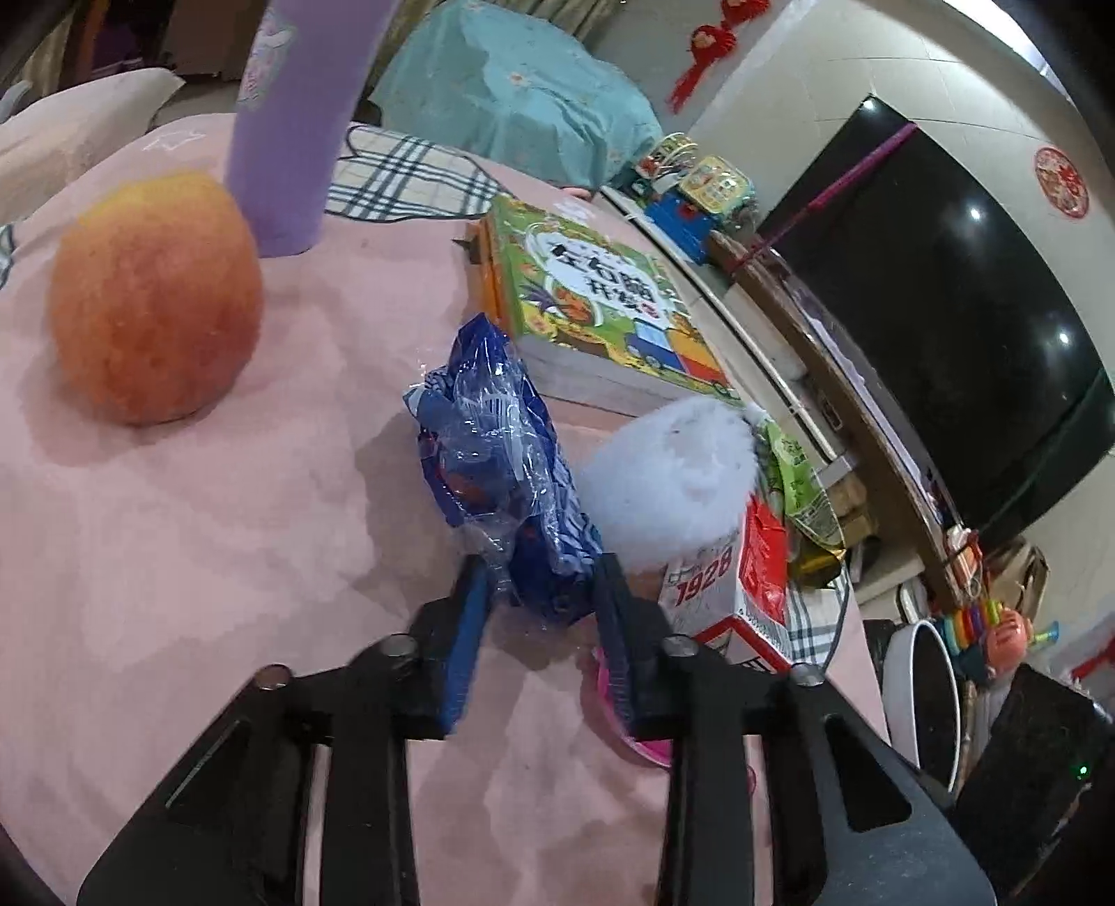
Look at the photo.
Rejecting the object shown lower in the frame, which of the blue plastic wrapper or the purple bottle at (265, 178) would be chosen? The purple bottle
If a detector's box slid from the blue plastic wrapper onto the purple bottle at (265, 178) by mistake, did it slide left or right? Left
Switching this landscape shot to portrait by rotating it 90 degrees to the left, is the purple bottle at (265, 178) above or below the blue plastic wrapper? Below
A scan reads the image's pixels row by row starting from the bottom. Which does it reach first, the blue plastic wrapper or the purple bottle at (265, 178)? The blue plastic wrapper
